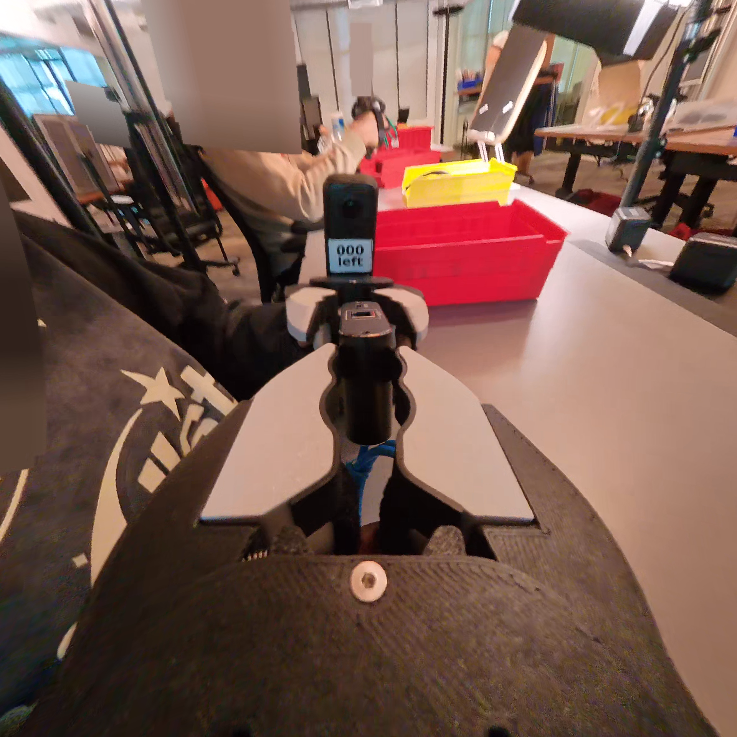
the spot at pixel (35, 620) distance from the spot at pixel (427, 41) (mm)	7247
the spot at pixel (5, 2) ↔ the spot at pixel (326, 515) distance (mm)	6776
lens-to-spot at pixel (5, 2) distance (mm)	3496
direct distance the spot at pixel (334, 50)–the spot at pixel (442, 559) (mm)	7175
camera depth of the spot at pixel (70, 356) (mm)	229
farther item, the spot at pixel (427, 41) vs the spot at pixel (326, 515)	spot at pixel (427, 41)
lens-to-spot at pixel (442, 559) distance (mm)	54
